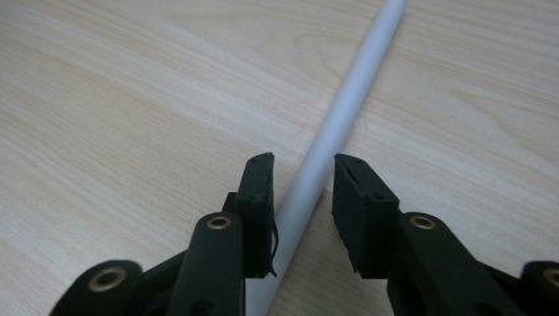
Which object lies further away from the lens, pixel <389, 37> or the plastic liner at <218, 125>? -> not in view
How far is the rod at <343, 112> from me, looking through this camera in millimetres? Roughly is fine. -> 124
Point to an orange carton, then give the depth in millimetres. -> not visible
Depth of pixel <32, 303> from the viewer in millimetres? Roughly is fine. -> 104
